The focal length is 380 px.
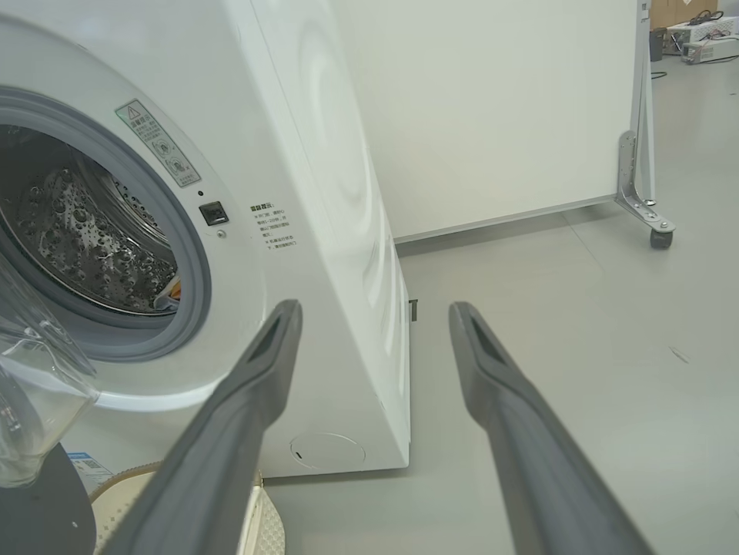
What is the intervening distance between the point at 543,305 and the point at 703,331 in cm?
25.0

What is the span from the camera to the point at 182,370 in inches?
18.50

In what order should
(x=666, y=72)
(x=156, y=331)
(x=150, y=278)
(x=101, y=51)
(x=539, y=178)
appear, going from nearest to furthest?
(x=101, y=51), (x=156, y=331), (x=150, y=278), (x=539, y=178), (x=666, y=72)

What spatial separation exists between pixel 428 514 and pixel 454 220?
0.66 m

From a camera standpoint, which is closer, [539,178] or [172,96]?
[172,96]

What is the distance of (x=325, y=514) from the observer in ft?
1.76

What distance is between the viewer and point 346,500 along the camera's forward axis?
54.7 cm

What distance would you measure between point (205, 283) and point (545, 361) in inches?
21.93

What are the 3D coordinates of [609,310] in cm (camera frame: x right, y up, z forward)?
(44.3, -6.0, 71.6)

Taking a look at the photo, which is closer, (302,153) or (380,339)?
(302,153)

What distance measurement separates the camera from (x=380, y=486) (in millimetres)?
551

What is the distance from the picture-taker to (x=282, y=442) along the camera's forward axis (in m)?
0.52

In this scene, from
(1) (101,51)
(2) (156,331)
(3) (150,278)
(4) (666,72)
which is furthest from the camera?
(4) (666,72)

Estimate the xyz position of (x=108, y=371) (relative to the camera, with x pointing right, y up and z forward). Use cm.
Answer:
(-33.9, -12.1, 48.0)

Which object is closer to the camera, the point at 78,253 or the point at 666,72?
the point at 78,253

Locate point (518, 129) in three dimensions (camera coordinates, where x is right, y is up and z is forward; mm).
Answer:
(323, 325, 837)

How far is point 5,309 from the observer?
0.974 feet

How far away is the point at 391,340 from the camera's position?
0.58m

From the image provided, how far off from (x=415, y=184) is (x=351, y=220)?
1.626ft

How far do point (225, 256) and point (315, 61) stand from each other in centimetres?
24.0

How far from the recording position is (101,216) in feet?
2.19

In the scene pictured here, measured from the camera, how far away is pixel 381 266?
0.60 metres

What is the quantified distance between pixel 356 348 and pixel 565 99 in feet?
2.41
